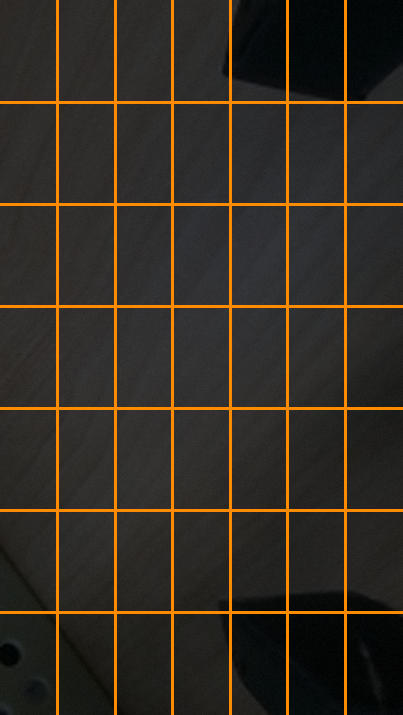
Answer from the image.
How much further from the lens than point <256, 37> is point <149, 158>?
approx. 9.0 centimeters

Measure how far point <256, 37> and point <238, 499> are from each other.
approx. 11.9 centimeters

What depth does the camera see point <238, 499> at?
approx. 17.3 centimeters

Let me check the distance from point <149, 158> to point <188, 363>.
approx. 5.5 centimeters

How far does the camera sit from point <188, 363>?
approx. 17.7 centimeters

